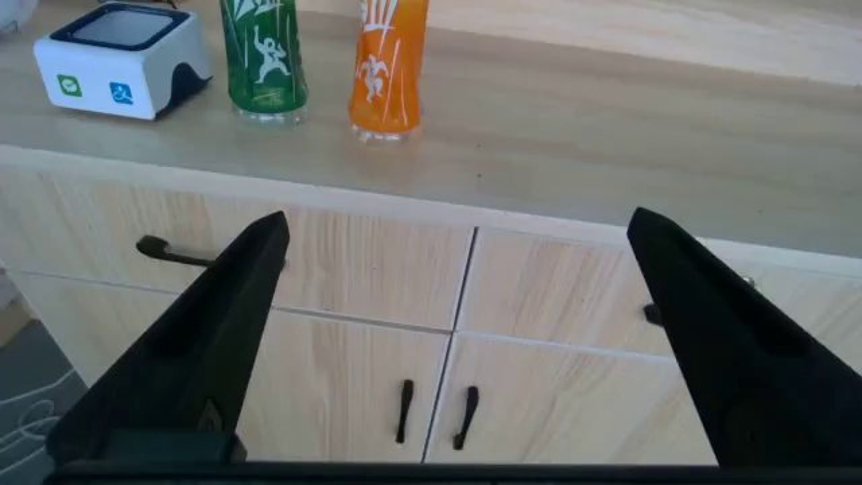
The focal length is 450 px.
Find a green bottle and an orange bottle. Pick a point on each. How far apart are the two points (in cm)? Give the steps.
Green bottle: pixel (267, 89), depth ≈ 38.3 cm
Orange bottle: pixel (384, 101), depth ≈ 36.4 cm
Gap across the image ≈ 10.4 cm
Depth gap = 38.3 - 36.4 = 1.9 cm
Distance = √(gap across the image² + depth gap²) = √(10.4² + 1.9²) = 10.6 cm
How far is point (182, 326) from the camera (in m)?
0.081
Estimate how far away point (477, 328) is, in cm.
44.8
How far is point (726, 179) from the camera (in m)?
0.433
